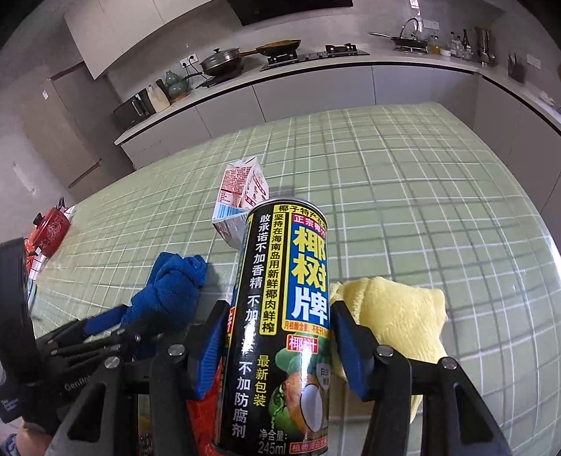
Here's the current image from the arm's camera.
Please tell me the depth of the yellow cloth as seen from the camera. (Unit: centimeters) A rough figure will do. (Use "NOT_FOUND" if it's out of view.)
10 centimeters
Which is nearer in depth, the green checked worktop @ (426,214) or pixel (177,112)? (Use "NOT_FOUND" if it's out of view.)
the green checked worktop @ (426,214)
